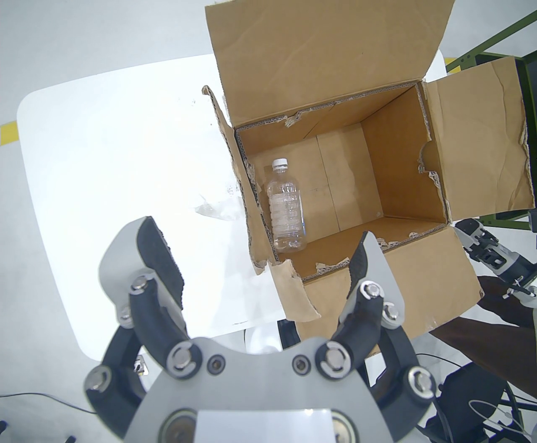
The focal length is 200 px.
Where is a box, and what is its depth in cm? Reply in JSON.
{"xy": [319, 55], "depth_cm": 21.5}
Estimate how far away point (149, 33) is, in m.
0.899
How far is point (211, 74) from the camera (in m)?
0.400
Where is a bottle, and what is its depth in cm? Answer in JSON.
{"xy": [287, 207], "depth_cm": 38.8}
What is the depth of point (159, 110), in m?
0.394
